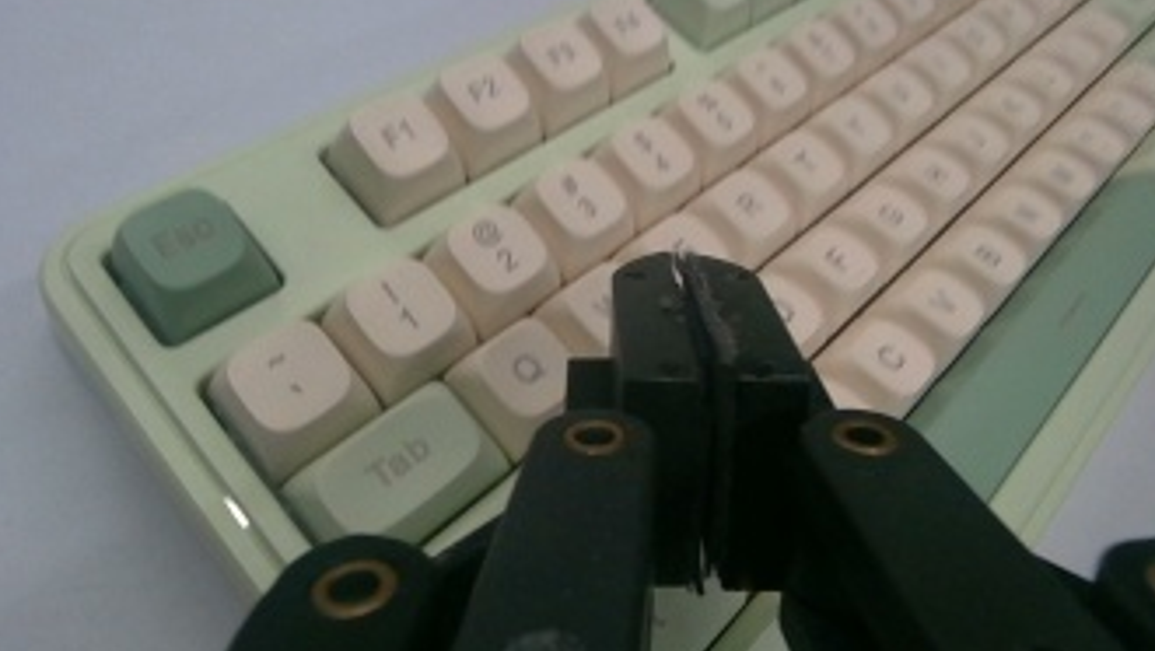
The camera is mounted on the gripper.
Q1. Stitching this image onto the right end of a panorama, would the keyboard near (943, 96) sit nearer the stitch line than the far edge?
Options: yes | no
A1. no

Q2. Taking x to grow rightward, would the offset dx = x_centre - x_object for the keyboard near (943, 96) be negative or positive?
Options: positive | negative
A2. negative

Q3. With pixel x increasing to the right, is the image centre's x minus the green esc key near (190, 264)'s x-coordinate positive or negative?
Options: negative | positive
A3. positive

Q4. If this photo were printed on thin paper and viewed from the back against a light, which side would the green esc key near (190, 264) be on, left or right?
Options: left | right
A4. right

